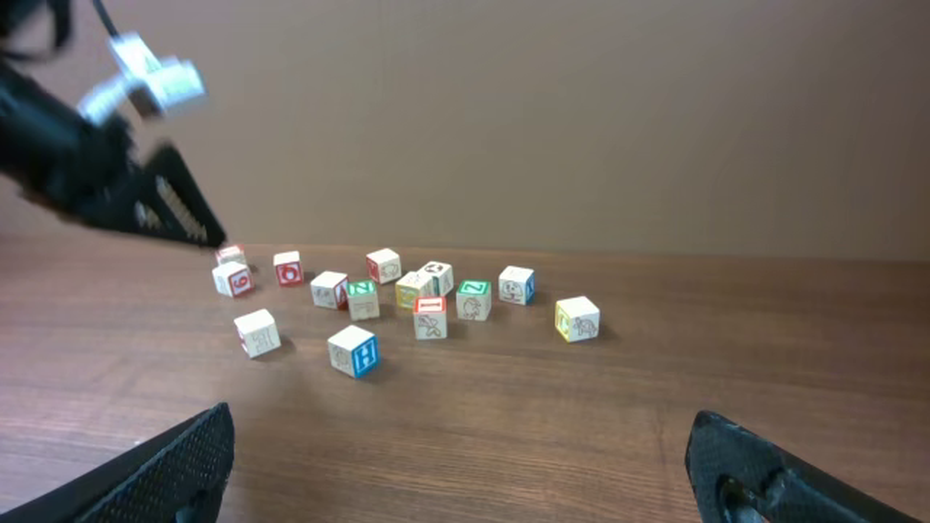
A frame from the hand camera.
Operator: Could you work out how far sideways the hand needs to shift to line up with the pale wooden cube located at <256, 327>? Roughly is fine.
Robot: left: 19 cm
Operator: What forward distance along the gripper's pointing direction separates the fingertips from the pale wooden cube located at <256, 327>? Roughly is fine.
Robot: about 30 cm
